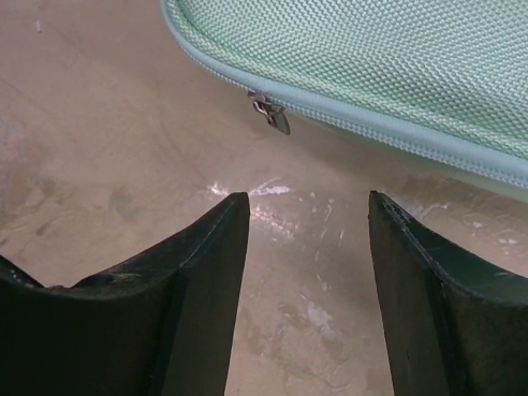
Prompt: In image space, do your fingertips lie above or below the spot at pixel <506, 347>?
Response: The fingertips appear above the spot at pixel <506, 347> in the 2D image.

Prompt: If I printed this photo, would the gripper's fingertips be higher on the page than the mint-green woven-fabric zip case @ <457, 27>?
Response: No.

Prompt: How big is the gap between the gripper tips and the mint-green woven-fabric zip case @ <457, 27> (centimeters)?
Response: That's about 7.5cm.

